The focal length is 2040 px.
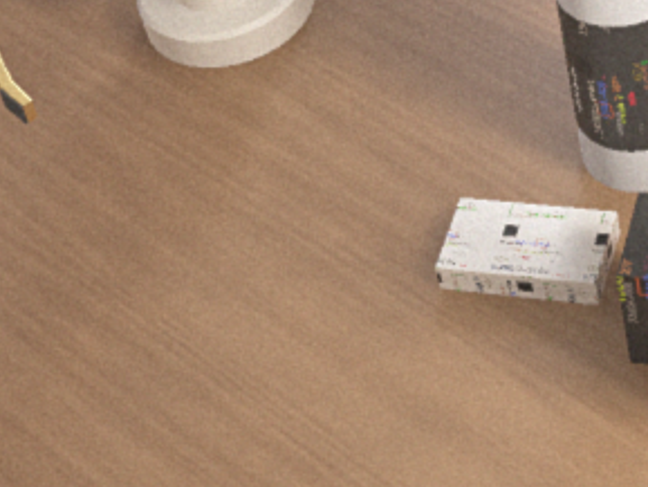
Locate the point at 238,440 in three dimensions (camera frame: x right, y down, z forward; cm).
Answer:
(-5.6, 13.0, 133.7)

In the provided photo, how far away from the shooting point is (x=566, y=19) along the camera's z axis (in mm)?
1322

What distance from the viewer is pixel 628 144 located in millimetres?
1375

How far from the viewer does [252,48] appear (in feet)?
5.160

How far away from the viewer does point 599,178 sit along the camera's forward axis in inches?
55.88

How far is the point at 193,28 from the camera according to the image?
5.155 feet

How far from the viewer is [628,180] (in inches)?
55.20

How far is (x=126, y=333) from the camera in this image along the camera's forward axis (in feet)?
4.666

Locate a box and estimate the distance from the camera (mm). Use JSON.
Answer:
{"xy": [528, 250], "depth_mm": 1363}

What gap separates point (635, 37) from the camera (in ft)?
4.273
